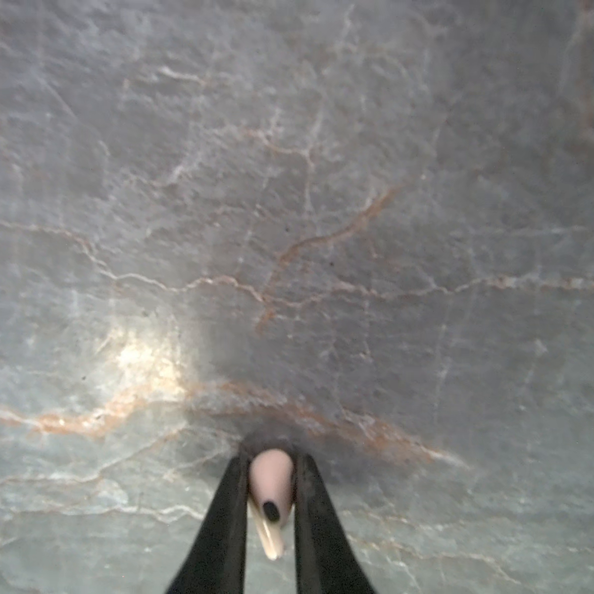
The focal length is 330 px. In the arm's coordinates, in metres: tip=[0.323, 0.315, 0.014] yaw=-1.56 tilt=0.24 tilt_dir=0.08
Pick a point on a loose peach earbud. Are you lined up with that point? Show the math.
Loose peach earbud: pixel (268, 485)
Spot straight below the gripper: (268, 478)
Error right in the image ≈ 0.000 m
Error up in the image ≈ 0.003 m
Image right, in the arm's axes = (cos(yaw), sin(yaw)) = (cos(-1.56), sin(-1.56)) = (0.011, -1.000)
Image up, in the arm's axes = (-sin(yaw), cos(yaw)) = (1.000, 0.011)
Move = error right × image right + error up × image up = 0.000 × (0.011, -1.000) + 0.003 × (1.000, 0.011) = (0.003, 0.000) m
New position = tip + move = (0.323, 0.315) + (0.003, 0.000) = (0.326, 0.315) m
Length of the move = √(0.003² + 0.000²) = 0.003 m
Lined up (within 0.02 m)? 0.003 < 0.02, so yes
